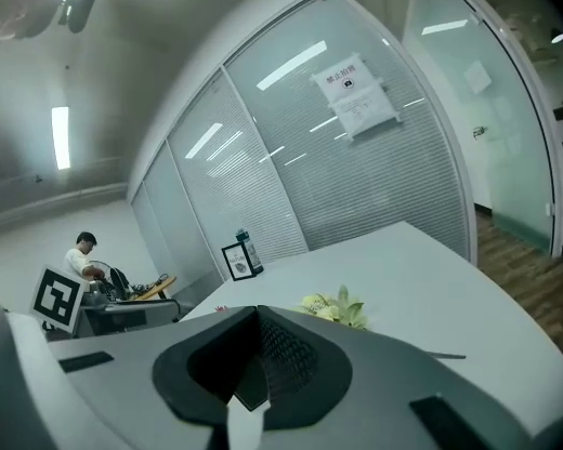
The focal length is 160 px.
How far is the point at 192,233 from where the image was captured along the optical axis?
180.2cm

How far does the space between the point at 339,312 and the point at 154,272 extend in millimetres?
3779

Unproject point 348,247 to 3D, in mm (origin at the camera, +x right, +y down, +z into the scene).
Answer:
(310, 102, 742)

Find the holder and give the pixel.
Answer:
(250, 389)

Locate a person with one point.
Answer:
[83,260]

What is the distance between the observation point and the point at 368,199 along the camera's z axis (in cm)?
96.0

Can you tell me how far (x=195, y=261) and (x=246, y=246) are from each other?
1.478m

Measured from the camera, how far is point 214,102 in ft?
3.865

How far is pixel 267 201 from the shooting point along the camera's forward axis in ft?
4.059

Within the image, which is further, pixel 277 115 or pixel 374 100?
pixel 277 115

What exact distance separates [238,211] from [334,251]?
90.4 cm

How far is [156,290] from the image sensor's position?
1355mm

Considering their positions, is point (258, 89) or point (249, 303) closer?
point (249, 303)

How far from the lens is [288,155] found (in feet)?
3.544

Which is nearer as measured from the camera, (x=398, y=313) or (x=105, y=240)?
(x=398, y=313)

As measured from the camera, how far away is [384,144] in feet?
2.736

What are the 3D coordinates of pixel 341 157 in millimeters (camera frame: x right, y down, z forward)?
(375, -412, 955)

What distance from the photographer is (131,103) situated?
1.574 m

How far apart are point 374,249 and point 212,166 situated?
140.1 cm
